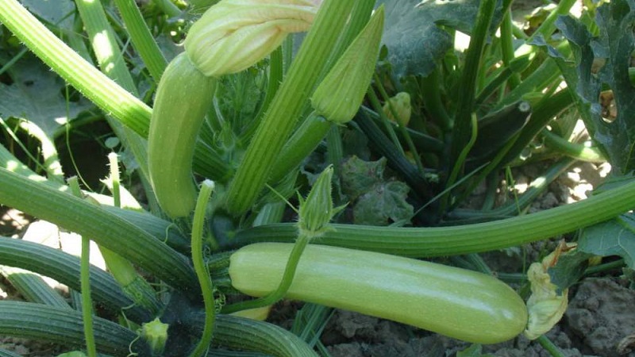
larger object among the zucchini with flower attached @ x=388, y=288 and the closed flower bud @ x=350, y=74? zucchini with flower attached
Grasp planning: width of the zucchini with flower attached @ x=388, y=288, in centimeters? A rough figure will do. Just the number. 4
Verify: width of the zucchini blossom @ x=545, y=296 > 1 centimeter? Yes
